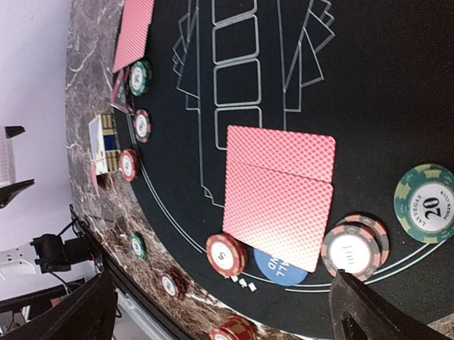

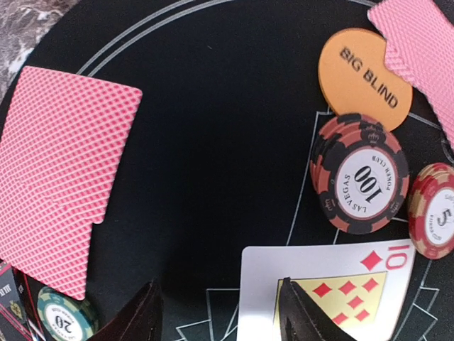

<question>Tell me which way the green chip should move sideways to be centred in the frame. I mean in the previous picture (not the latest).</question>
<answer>Right</answer>
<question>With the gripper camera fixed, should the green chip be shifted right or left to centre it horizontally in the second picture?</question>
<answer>Right</answer>
